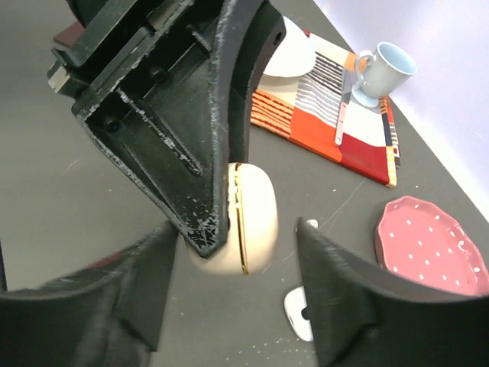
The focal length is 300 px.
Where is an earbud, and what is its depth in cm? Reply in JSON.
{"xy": [247, 252], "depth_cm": 13.3}
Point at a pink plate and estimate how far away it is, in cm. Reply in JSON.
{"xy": [423, 245], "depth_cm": 44.3}
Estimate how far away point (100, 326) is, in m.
0.072
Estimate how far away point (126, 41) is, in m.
0.124
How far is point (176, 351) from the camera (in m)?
0.274
